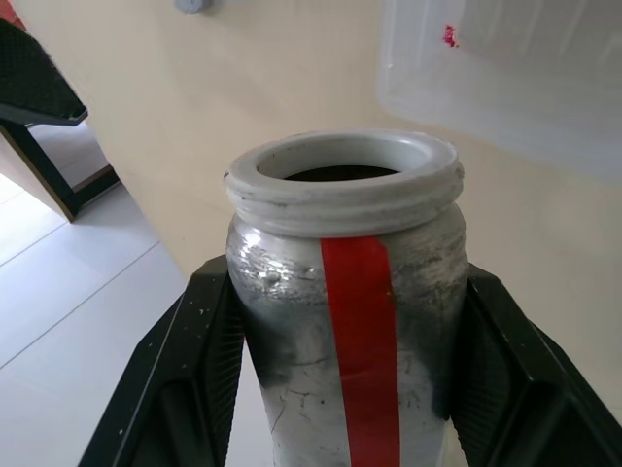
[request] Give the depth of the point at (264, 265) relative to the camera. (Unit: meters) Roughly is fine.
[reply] 0.07 m or so.
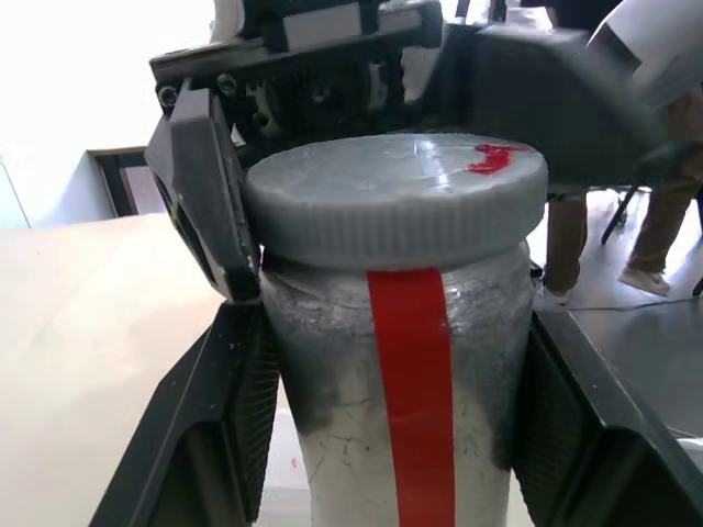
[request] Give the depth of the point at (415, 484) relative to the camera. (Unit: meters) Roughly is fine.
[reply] 0.07 m or so.
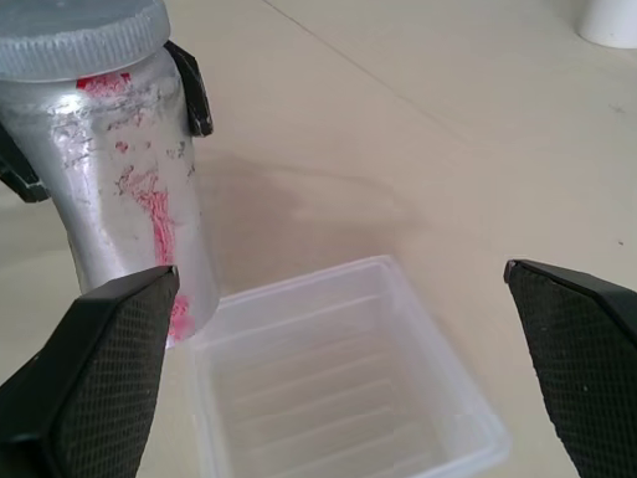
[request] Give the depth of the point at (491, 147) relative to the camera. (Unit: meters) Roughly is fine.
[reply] 0.37 m or so.
